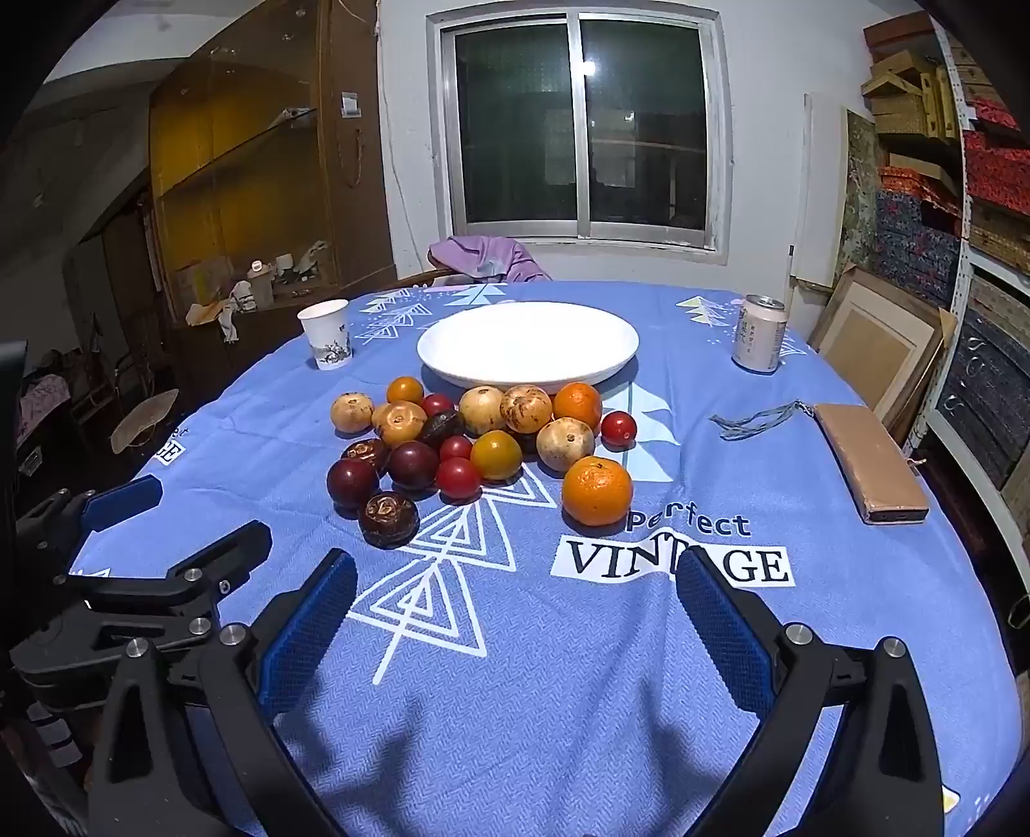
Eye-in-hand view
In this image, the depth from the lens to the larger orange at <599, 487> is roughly 24.2 cm.
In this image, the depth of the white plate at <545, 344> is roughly 49.7 cm.
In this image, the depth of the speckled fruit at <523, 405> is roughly 29.7 cm.
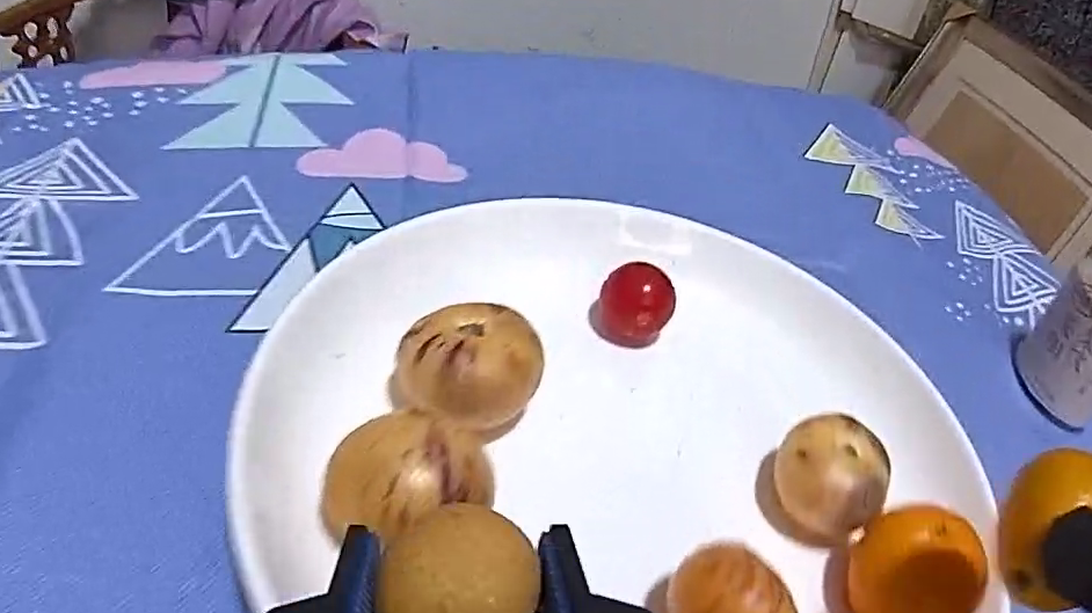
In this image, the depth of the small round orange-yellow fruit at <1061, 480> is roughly 11.5 cm.
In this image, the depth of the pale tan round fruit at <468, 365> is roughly 21.1 cm.
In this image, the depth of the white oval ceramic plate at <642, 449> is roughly 24.0 cm.
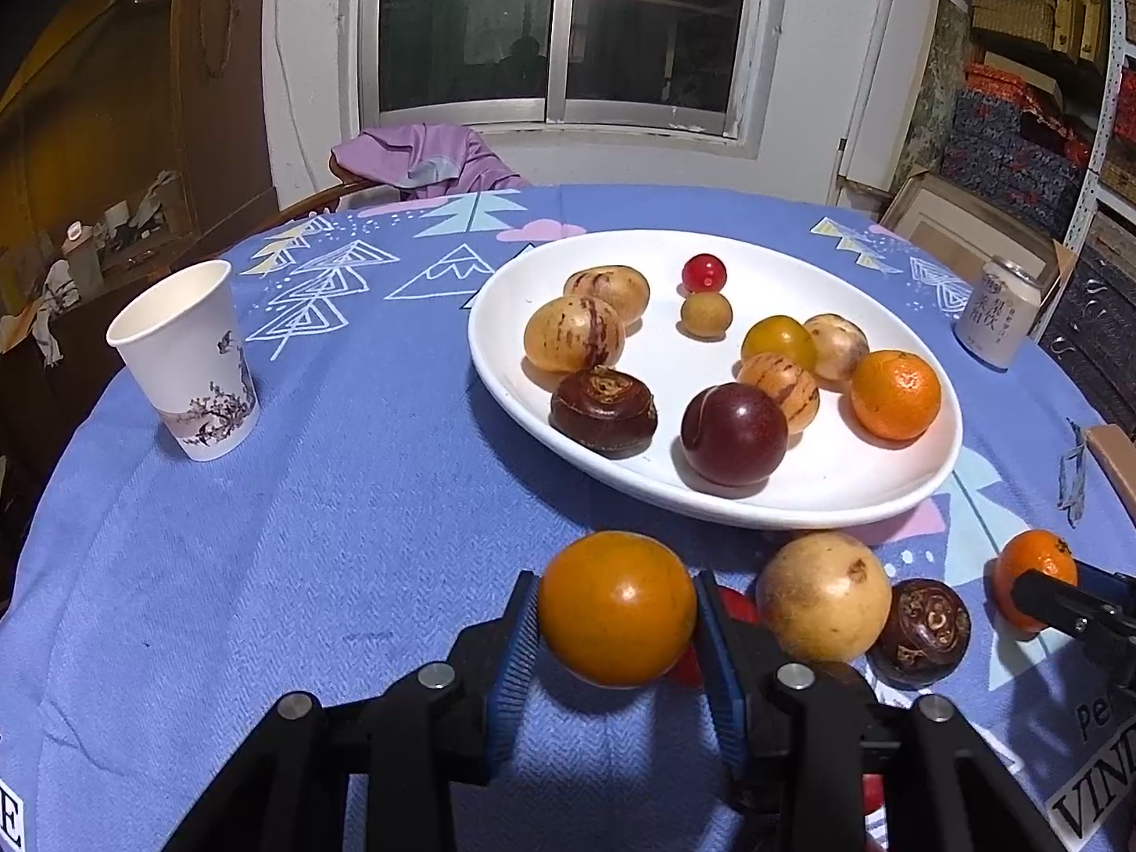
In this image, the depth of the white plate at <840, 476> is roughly 19.9 cm.
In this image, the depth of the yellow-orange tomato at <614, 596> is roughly 9.9 cm.
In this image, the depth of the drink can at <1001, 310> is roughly 28.7 cm.
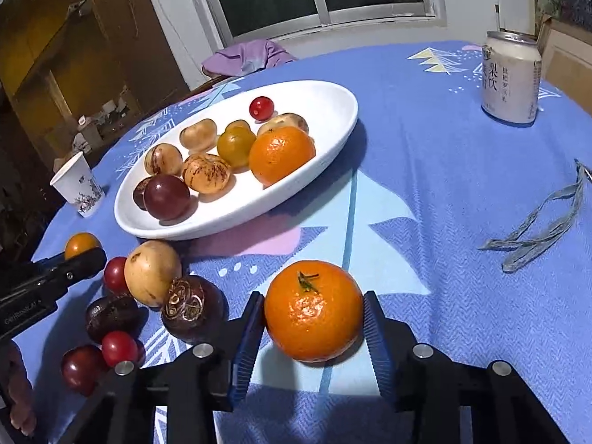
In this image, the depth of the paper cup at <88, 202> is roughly 30.5 cm.
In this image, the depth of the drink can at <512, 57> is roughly 16.1 cm.
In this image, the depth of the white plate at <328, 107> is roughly 26.1 cm.
